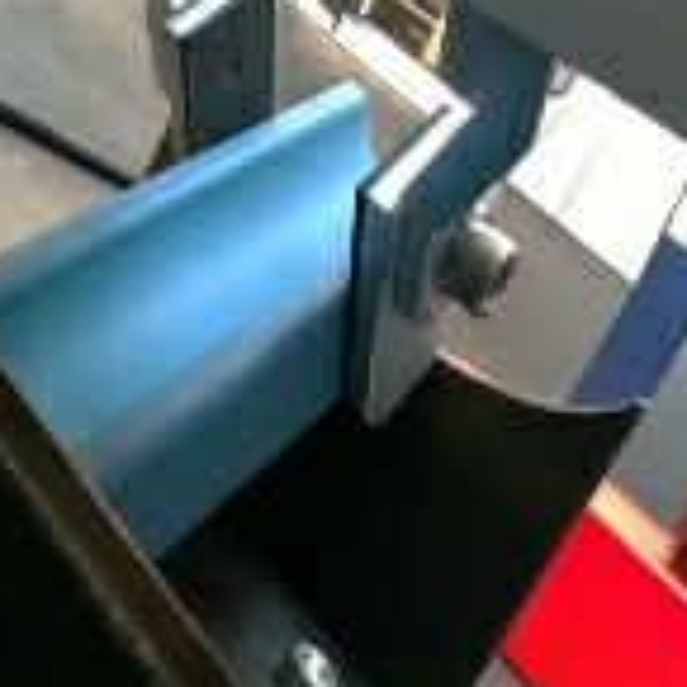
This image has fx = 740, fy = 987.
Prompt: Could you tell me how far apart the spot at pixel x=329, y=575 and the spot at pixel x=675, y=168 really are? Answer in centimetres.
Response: 59.1 centimetres

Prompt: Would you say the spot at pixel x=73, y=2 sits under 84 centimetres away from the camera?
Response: yep

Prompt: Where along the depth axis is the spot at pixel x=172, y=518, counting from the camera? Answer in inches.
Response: 4.6 inches

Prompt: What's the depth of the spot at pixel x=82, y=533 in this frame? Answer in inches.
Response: 2.7 inches

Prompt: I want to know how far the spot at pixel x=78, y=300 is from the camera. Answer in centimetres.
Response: 11.3 centimetres

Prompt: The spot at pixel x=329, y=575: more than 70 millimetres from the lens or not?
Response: yep

